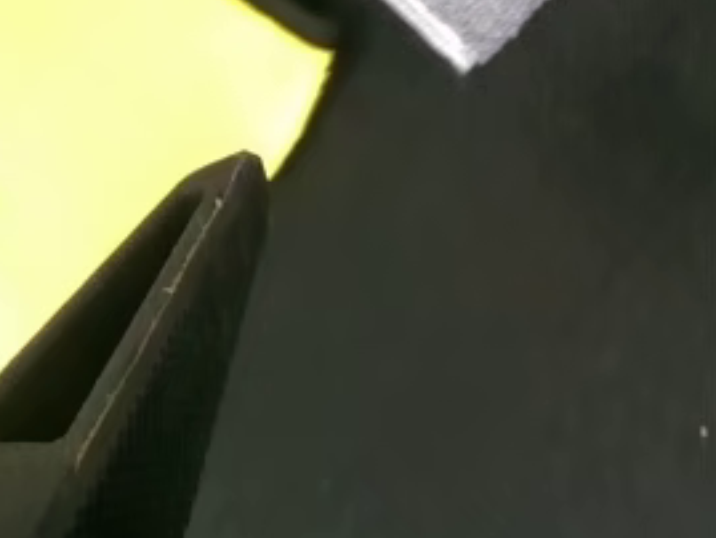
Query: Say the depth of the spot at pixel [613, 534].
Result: 26.4 cm
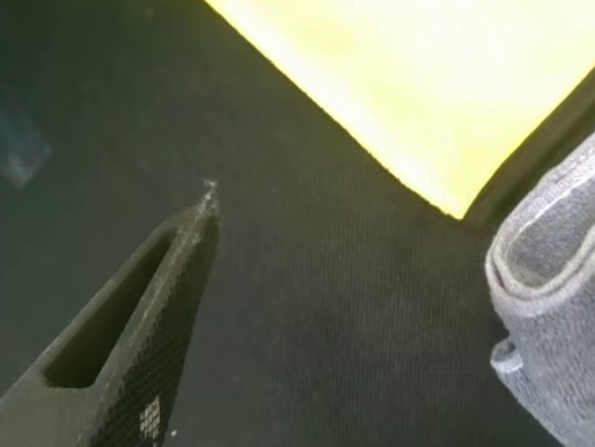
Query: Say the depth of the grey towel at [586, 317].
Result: 15.5 cm
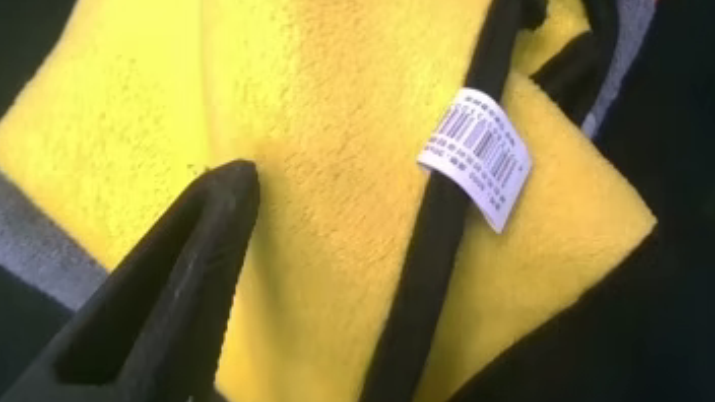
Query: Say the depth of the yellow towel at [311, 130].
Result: 13.8 cm
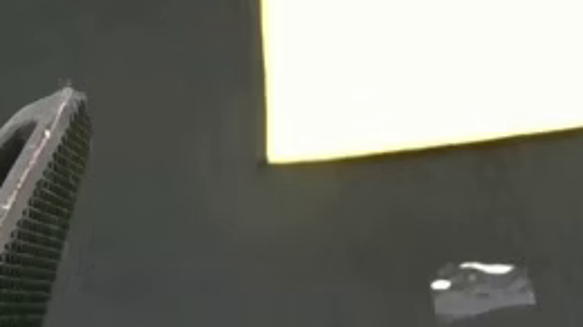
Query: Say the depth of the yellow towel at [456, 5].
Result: 55.2 cm
